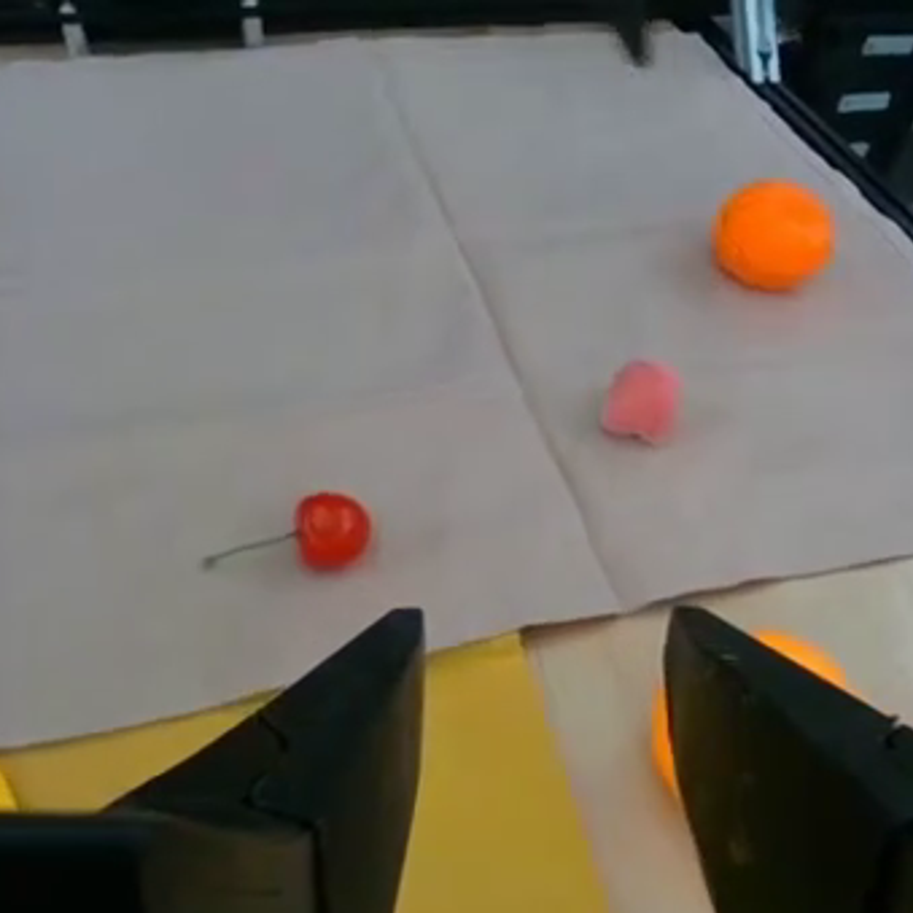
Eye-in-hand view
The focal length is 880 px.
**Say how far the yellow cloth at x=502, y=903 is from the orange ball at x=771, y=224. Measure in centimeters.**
approximately 30.7 cm

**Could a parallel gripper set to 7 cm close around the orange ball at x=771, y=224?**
yes

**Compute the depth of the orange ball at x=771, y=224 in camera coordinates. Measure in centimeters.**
approximately 38.8 cm

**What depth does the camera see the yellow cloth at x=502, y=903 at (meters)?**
approximately 0.221 m

